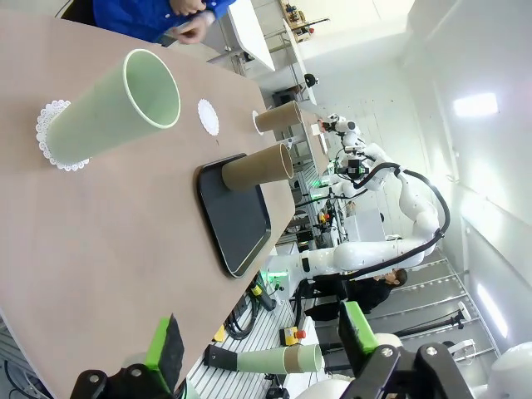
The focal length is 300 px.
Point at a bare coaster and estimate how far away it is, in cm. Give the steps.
Position in the image: (209, 116)
Endpoints: (200, 99), (216, 136)
Apparent size = √((216 - 200)² + (136 - 99)²) = 40 px
Real size ≈ 10.1 cm
Distance = focal length · real size / apparent size = 300 · 10.1 / 40 = 75.8 cm
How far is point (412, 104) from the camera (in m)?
4.332
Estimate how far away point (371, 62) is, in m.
4.337
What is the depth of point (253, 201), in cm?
86.6
